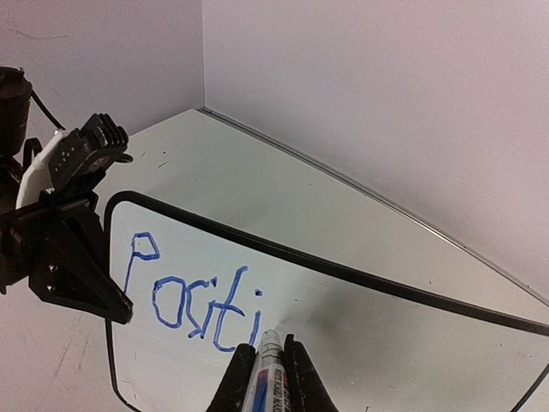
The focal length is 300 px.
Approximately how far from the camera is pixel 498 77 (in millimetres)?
278

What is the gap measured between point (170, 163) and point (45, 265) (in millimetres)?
398

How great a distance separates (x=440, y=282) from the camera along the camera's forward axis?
370 mm

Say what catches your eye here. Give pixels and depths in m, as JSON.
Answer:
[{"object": "marker", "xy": [267, 381], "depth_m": 0.069}]

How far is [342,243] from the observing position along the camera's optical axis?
0.42 meters

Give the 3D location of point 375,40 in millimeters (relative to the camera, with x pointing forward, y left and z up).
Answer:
(382, -163, 253)

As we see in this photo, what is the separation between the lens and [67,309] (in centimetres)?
30.2

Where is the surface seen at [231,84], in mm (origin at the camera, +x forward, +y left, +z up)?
(659, 88, 291)

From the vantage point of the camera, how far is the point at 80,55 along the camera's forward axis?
0.43 metres

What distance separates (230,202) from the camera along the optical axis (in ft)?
1.54

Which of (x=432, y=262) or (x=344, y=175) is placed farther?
(x=344, y=175)

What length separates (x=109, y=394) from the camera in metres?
0.24

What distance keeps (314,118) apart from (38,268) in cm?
50.6

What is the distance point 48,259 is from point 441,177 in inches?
20.04

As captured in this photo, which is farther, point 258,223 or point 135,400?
point 258,223

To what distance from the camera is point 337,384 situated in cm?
14.6

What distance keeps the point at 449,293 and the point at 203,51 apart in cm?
73.2

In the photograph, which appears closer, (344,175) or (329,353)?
(329,353)
